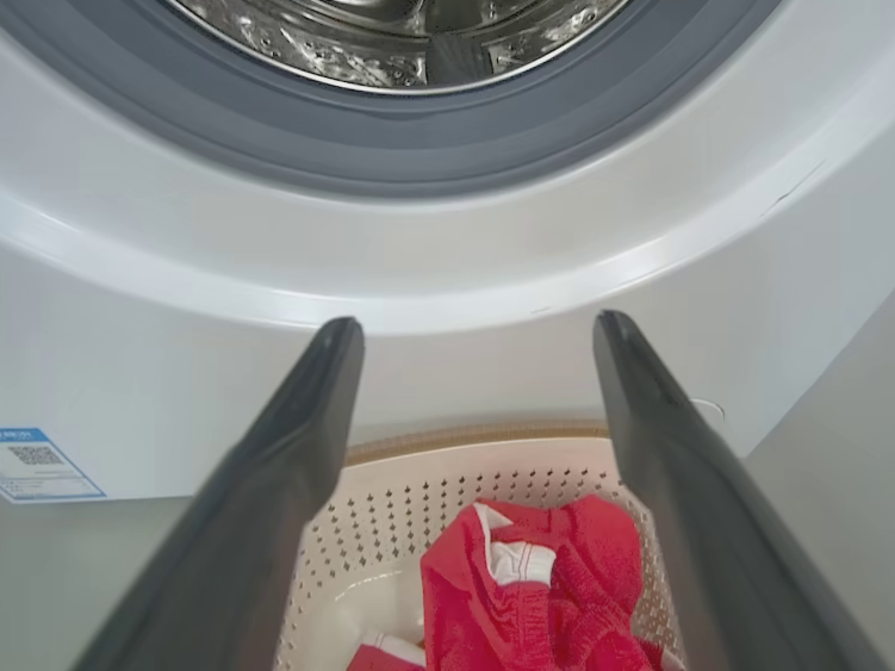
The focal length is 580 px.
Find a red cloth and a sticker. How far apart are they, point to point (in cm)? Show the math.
Red cloth: at (511, 621), depth ≈ 29.8 cm
Sticker: at (18, 460), depth ≈ 36.4 cm
Offset across the image ≈ 32.7 cm
Depth offset = 36.4 − 29.8 = 6.6 cm
Straight-line distance = √(offset across the image² + depth offset²) = √(32.7² + 6.6²) = 33.4 cm
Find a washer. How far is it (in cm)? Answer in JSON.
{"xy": [432, 198], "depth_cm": 30.0}
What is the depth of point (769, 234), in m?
0.306
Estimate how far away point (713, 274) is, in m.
0.322
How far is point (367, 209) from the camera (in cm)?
30.3
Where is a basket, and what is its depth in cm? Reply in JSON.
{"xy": [410, 482], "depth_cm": 38.4}
